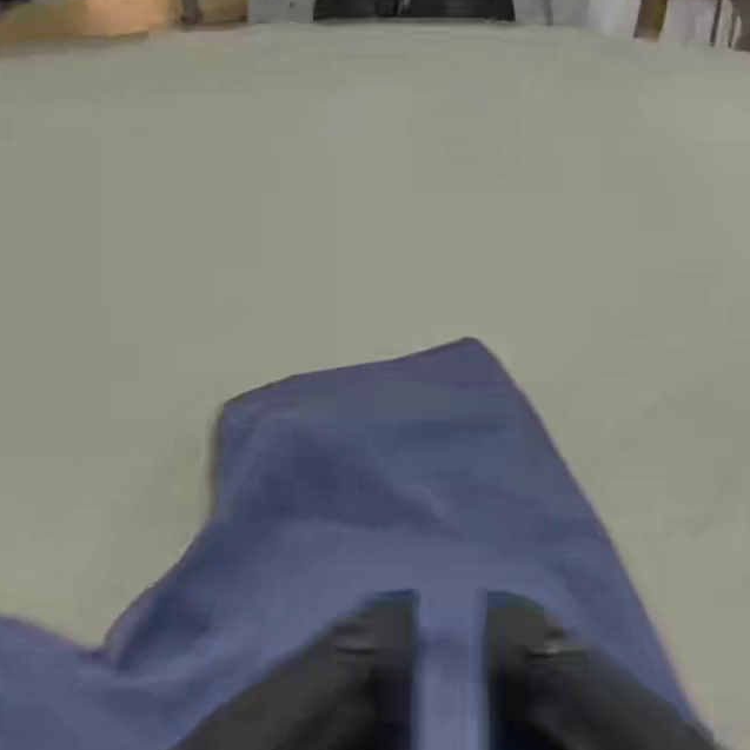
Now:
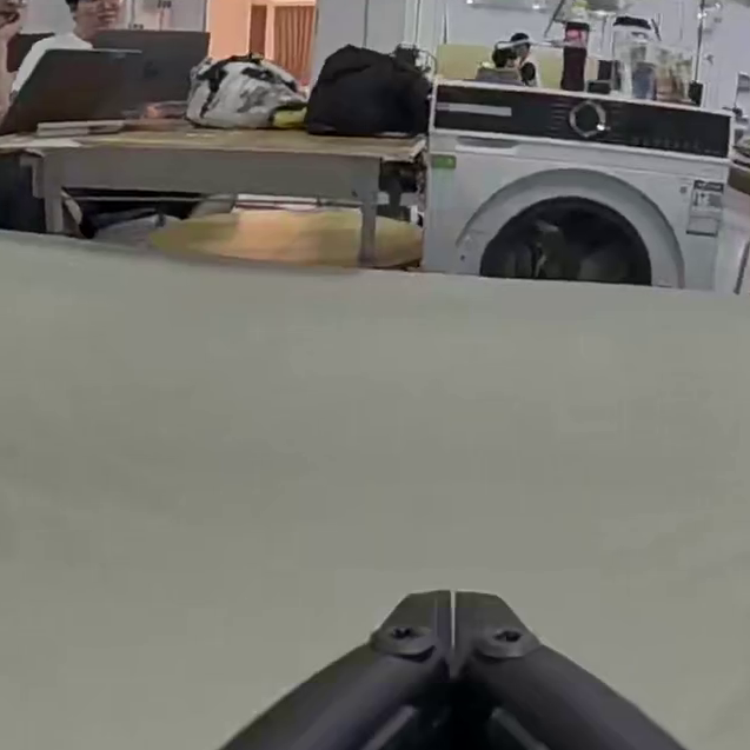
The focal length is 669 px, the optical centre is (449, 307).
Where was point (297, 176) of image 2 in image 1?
out of view
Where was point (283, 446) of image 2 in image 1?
out of view
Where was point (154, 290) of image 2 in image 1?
out of view
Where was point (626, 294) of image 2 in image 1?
[457, 36]
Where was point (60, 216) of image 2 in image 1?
out of view
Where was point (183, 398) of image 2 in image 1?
out of view
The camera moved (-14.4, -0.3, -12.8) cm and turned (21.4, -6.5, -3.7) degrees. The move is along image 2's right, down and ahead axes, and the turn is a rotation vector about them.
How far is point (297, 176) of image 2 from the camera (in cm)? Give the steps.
In image 1: out of view, so can't triangulate
Estimated depth ≈ 120.6 cm
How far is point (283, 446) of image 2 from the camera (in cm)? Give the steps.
In image 1: out of view, so can't triangulate
Estimated depth ≈ 45.9 cm
